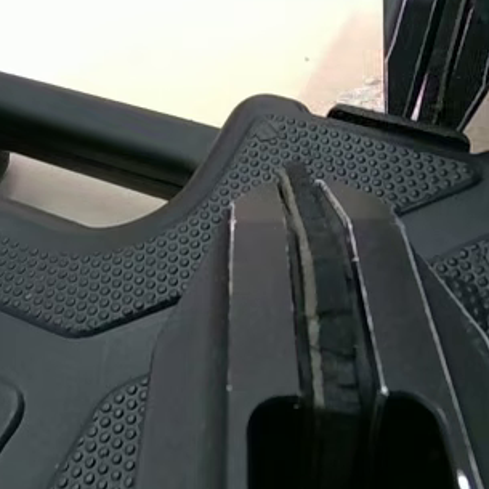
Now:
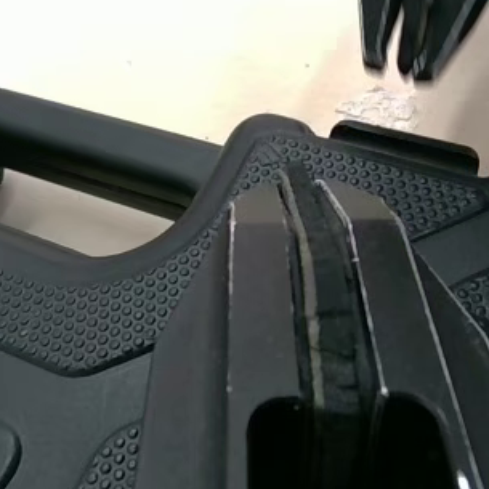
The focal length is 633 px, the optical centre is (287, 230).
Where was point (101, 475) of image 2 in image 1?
[101, 429]
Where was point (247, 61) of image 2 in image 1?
[249, 54]
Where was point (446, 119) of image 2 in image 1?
hidden
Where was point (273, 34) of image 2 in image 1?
[274, 28]
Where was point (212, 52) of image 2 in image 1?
[215, 44]
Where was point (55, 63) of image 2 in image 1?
[61, 54]
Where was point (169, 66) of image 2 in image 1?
[172, 58]
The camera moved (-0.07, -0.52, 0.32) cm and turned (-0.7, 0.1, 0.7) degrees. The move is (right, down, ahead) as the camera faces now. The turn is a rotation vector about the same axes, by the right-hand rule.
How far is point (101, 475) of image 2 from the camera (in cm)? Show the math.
Same point in image 1: (101, 429)
Lens distortion: small
With the camera's turn undone = (101, 429) rotated by (0.7, -0.1, -0.7) degrees = (103, 423)
Disparity in y = 423 - 475 = -52 px
Pixels from centre = 423 - 230 = 193 px
Depth = (focal length × move down - pixels from centre × move ahead) / disparity = (633 × (-0.52) - 193 × 0.32) / (-52) = (-329.16 - 61.76) / (-52) = -390.92 / (-52) = 7.5 cm
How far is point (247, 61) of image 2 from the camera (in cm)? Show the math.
Same point in image 1: (249, 54)
Lens distortion: small
With the camera's turn undone = (249, 54) rotated by (0.7, -0.1, -0.7) degrees = (246, 46)
Disparity in y = 46 - 61 = -15 px
Pixels from centre = 46 - 230 = -184 px
Depth = (focal length × move down - pixels from centre × move ahead) / disparity = (633 × (-0.52) - (-184) × 0.32) / (-15) = (-329.16 - (-58.88)) / (-15) = -270.28 / (-15) = 18.0 cm
